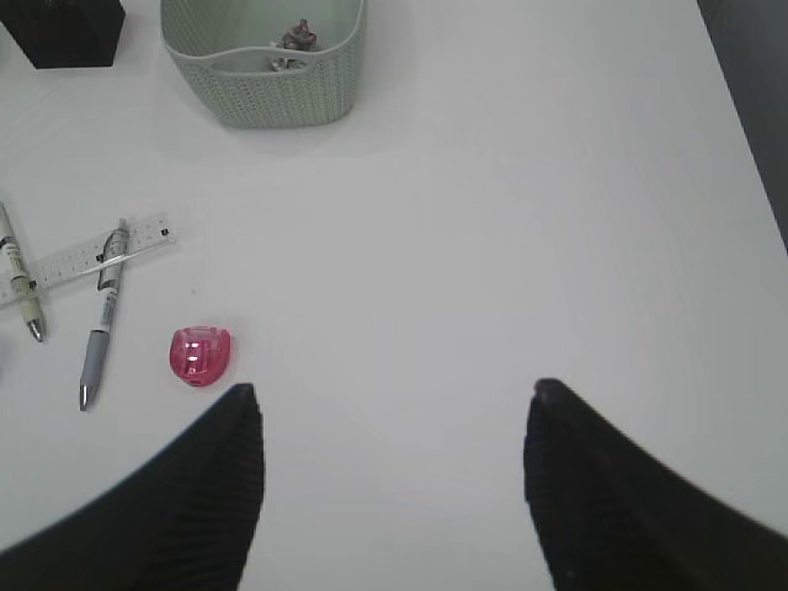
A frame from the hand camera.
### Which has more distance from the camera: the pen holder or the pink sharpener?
The pen holder.

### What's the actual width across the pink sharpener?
Roughly 40 mm.

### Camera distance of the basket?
Roughly 464 mm.

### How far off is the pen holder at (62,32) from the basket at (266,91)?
Roughly 208 mm.

